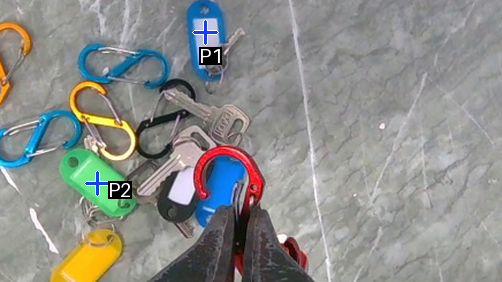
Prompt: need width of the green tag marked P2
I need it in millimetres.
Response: 23 mm

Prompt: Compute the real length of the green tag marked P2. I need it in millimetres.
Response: 50 mm

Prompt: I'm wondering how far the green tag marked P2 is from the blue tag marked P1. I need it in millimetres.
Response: 110 mm

